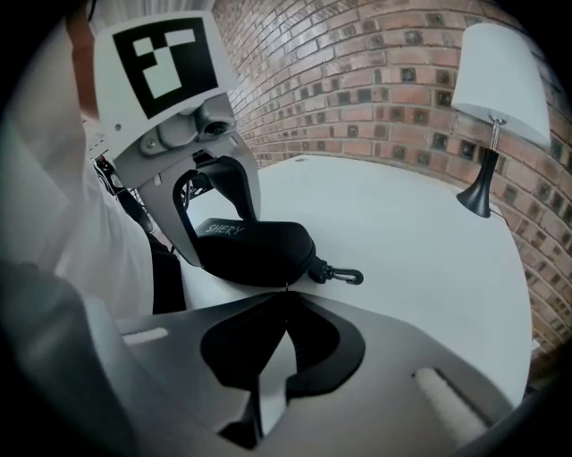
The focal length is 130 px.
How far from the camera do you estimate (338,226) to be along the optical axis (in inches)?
7.78

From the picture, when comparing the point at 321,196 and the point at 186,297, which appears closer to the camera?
the point at 186,297

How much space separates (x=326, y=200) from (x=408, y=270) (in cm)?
18.5

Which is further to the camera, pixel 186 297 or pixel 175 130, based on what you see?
pixel 186 297

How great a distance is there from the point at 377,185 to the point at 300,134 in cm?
49.1

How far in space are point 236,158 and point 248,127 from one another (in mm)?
1072

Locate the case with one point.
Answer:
(254, 251)

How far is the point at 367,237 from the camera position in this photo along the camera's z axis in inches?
6.64

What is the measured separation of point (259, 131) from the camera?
2.659 ft

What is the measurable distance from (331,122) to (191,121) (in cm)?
54.7

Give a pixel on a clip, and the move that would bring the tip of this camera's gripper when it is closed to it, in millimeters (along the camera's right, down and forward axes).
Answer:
[343, 275], offset (67, -1, 29)

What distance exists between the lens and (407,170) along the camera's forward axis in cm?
32.4

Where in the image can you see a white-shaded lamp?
[496, 88]

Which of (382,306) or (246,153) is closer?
(382,306)

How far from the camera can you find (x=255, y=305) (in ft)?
0.27

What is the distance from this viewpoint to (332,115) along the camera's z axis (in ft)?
1.36

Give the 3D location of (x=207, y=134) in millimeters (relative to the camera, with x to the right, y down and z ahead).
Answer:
(-63, -73, 84)

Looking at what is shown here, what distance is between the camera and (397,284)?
112 mm

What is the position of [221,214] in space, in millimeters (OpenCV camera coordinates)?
(-155, -29, 294)

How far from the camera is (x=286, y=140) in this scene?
2.224 feet
